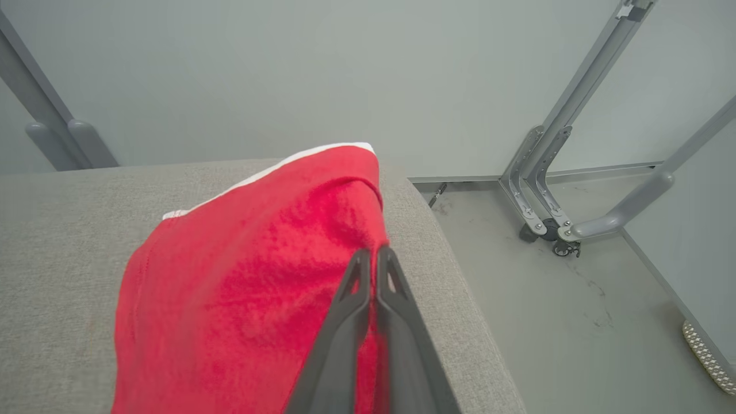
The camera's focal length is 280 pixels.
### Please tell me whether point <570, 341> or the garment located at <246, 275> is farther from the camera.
point <570, 341>

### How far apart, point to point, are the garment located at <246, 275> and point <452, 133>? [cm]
63.0 centimetres

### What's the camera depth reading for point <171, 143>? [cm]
55.8 centimetres

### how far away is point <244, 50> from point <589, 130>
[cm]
80.4 centimetres

